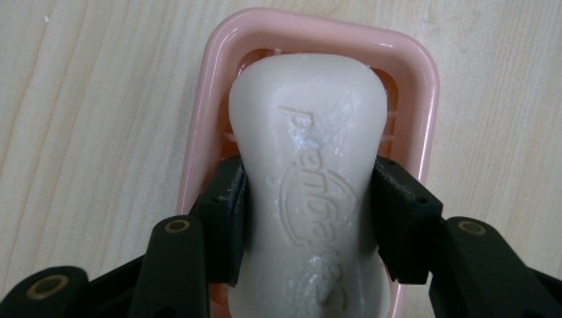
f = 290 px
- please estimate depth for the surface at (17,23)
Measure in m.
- 0.128 metres
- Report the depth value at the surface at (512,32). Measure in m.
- 0.134 metres
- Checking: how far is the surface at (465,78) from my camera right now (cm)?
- 13.4 centimetres
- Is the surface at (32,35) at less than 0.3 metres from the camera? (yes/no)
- yes
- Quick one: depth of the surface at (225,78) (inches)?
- 4.1 inches
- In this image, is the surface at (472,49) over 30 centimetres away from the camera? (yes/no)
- no
